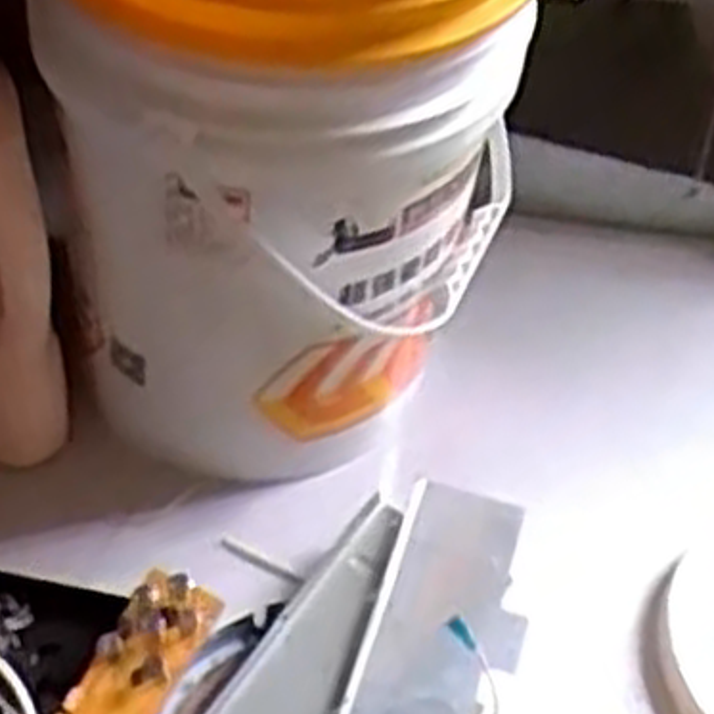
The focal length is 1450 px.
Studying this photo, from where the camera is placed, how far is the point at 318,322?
907 mm

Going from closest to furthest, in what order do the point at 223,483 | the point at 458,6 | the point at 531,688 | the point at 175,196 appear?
the point at 458,6 → the point at 175,196 → the point at 531,688 → the point at 223,483

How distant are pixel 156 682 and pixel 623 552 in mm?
325

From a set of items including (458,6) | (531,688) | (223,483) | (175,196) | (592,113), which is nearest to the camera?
(458,6)

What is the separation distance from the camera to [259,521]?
3.327ft

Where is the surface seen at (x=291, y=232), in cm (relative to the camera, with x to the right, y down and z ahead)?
(-3.8, -7.3, 84.3)

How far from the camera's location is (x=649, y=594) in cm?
97.5

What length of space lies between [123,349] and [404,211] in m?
0.23

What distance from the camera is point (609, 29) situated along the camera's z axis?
1363mm

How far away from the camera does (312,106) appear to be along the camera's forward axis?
758 mm

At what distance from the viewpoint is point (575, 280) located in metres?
1.12

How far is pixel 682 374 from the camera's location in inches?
43.15

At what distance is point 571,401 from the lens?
1052 millimetres

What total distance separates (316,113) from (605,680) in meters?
0.41

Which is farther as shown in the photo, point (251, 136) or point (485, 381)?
point (485, 381)

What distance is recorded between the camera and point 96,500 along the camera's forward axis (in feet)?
3.40

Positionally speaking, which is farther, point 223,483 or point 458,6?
point 223,483

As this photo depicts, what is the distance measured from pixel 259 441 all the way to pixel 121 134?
0.903ft

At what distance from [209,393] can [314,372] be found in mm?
73

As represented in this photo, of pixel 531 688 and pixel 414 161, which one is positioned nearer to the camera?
pixel 414 161

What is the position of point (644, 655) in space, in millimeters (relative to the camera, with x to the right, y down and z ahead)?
(181, 188, 940)

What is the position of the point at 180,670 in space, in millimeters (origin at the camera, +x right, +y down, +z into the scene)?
(-107, 190, 891)

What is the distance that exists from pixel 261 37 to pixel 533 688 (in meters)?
0.44
